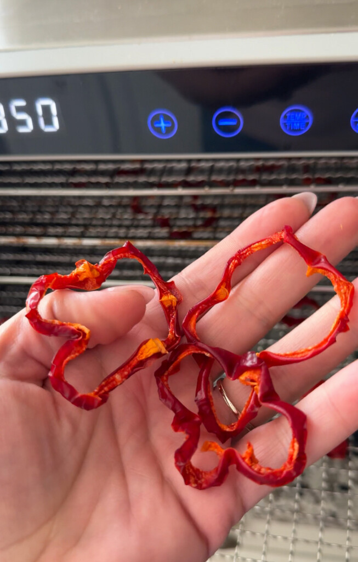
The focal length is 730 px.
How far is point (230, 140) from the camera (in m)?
0.29
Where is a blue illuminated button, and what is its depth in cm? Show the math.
Pixel: (296, 120)
Edge pixels: (281, 127), (311, 113)
Apparent size = sqrt((311 - 281)^2 + (127 - 113)^2) = 33 px
Real size: about 1.3 cm
Depth = focal length * real size / apparent size = 730 * 1.3 / 33 = 28.8 cm
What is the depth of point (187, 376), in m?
0.33
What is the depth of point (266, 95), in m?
0.28
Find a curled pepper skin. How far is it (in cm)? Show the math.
Pixel: (81, 332)
Edge pixels: (51, 384), (150, 262)
Apparent size = sqrt((150 - 51)^2 + (384 - 262)^2) = 157 px
Real size: about 6.7 cm
Depth = focal length * real size / apparent size = 730 * 6.7 / 157 = 31.2 cm
